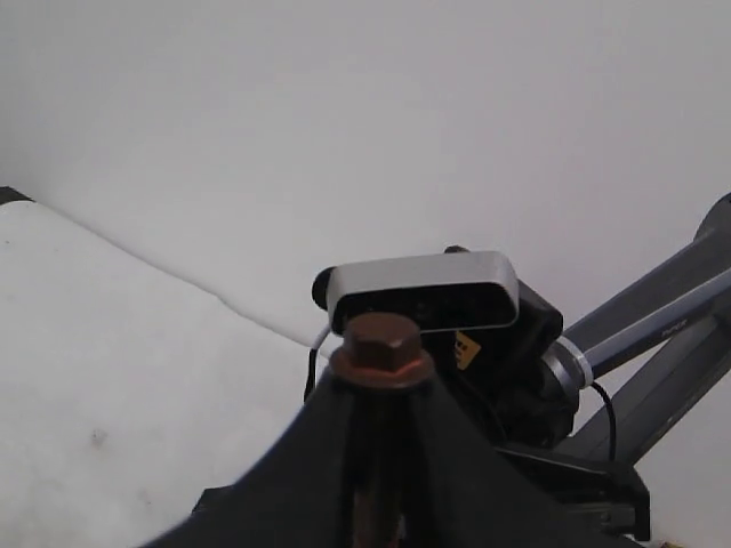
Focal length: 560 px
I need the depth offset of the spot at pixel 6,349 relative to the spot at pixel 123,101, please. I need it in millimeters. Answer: Around -176 millimeters.
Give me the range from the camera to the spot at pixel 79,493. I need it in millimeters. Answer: Around 419 millimeters.
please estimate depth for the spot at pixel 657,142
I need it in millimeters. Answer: Around 584 millimeters.
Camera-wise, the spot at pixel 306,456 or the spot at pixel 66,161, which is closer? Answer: The spot at pixel 306,456.
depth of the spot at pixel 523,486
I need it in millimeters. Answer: Around 74 millimeters.
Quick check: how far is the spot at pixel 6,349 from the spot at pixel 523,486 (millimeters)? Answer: Around 558 millimeters.
